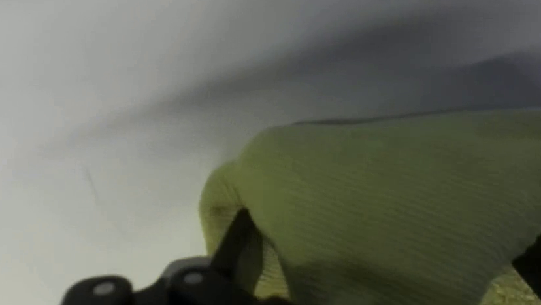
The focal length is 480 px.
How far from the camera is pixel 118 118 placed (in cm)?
17.2

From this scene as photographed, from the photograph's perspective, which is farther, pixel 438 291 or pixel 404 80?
pixel 404 80

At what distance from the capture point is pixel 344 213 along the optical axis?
13.0cm

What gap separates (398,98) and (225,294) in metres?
0.088

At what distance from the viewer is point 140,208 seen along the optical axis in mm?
182

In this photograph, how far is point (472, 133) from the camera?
5.35 inches

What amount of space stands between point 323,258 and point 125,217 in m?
0.089

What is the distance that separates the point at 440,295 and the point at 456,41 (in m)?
0.078

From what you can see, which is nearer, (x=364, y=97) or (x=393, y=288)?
(x=393, y=288)

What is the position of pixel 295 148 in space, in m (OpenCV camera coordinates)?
(0.008, -0.001, 0.145)

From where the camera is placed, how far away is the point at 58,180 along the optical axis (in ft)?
0.602

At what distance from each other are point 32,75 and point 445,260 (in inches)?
5.81

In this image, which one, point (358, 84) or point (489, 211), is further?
point (358, 84)

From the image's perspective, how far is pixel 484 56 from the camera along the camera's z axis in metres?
0.148

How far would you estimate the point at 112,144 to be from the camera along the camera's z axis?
17.6 centimetres

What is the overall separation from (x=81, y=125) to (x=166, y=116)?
1.24 inches

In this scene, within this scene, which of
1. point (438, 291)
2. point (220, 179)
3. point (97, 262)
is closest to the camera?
point (438, 291)

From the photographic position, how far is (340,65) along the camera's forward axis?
6.11 inches

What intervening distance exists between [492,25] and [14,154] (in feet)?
0.564

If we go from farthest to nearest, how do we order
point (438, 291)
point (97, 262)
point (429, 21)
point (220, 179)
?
point (97, 262) → point (220, 179) → point (429, 21) → point (438, 291)

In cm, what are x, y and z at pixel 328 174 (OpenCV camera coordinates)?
(1.7, 0.6, 13.7)

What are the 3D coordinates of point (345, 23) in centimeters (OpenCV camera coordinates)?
(2.4, -4.1, 15.1)

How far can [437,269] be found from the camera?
4.66 inches
